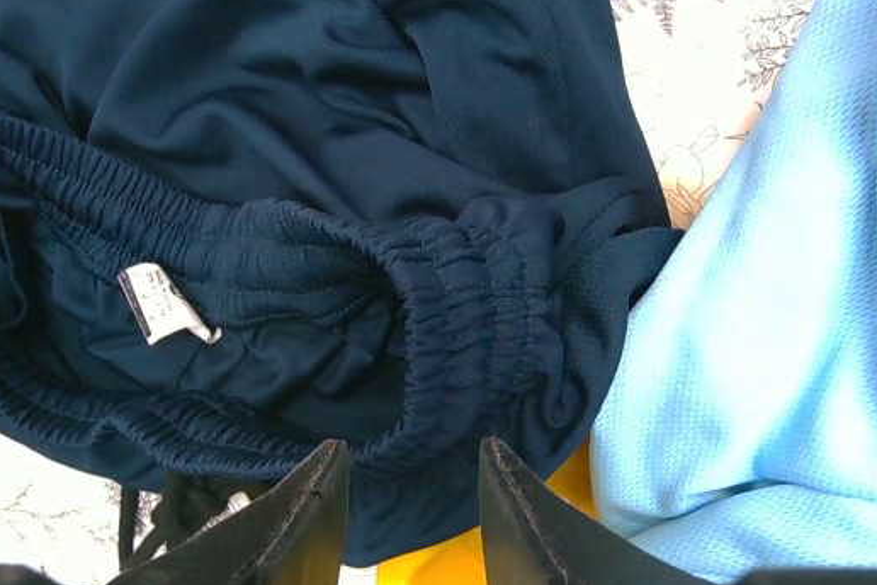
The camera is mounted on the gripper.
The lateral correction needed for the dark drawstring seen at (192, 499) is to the left.
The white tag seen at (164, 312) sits 0.150 m from the gripper's fingertips.
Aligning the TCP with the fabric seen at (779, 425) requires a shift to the right.
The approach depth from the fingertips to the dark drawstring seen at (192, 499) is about 0.053 m.
